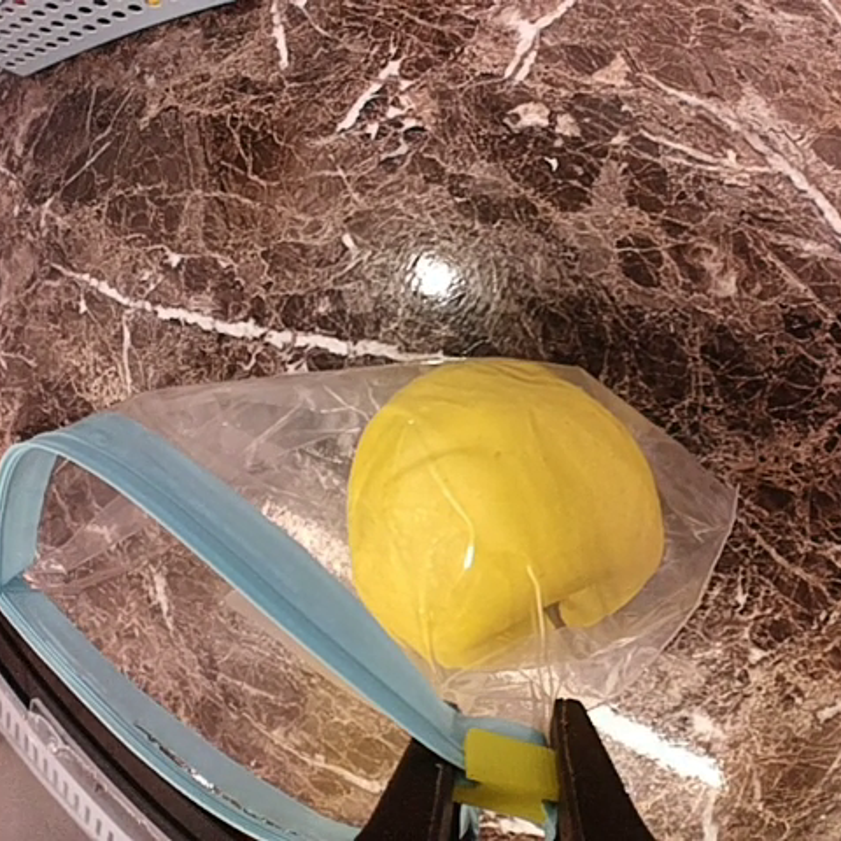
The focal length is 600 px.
**How wide must the gripper open to fit around the lemon? Measure in meters.**
0.067 m

**Can you tell how far the bag at x=172, y=565 is from the camera? Measure in meters.**
0.233 m

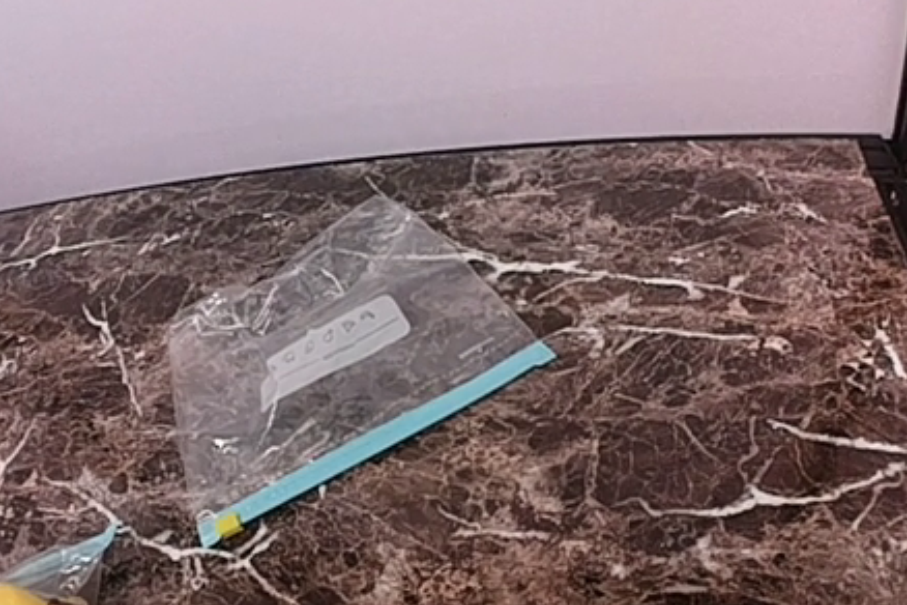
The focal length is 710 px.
**How wide must the gripper open to fit around the bag at x=309, y=371? Measure in meters.**
0.221 m

**Can you tell how far the bag at x=309, y=371 is from the camera? Measure in meters.**
0.429 m

